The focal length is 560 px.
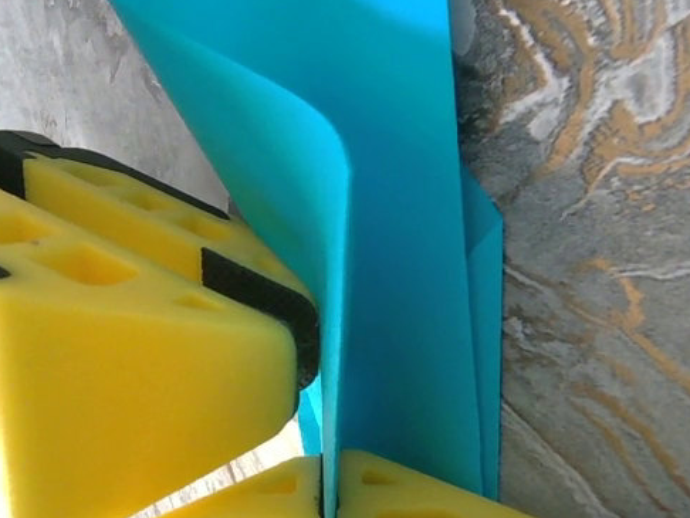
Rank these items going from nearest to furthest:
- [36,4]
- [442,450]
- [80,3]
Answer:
[442,450]
[80,3]
[36,4]

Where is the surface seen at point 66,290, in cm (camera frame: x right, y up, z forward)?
(-3.1, -0.3, 6.0)

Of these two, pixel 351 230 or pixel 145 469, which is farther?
pixel 351 230

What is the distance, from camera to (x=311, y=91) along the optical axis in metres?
0.096

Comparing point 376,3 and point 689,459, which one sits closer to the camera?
point 689,459

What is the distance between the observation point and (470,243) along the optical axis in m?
0.077

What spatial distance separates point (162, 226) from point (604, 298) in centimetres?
6.7

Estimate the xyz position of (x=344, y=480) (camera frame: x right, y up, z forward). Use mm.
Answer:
(0, -31, 78)

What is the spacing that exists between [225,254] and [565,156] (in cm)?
5.2

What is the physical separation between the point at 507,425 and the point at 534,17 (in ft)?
0.176

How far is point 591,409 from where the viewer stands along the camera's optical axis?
0.223ft

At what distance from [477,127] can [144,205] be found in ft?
0.203

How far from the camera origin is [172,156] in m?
0.151

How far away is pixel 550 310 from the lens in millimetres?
71

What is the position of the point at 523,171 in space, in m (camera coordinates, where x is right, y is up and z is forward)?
(0.023, 0.011, 0.073)

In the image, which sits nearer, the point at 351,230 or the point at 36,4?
the point at 351,230

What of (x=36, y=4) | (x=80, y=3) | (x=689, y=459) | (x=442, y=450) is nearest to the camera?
(x=689, y=459)

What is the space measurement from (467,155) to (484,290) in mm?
19

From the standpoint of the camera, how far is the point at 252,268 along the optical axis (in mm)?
89

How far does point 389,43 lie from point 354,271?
0.115 ft

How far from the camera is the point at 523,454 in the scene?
75mm

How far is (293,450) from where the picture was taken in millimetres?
116

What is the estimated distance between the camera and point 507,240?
7.6cm
